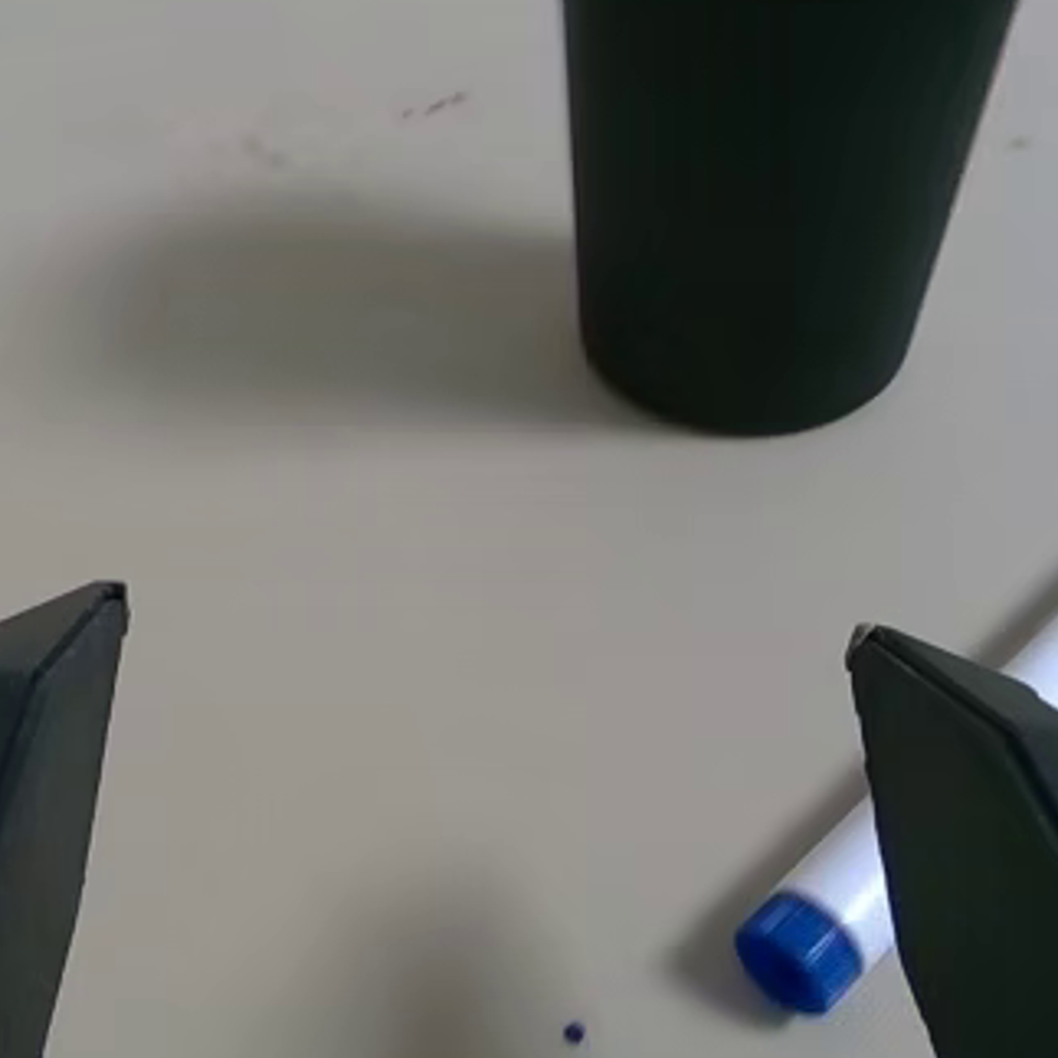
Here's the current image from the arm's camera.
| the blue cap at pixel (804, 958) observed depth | 15 centimetres |
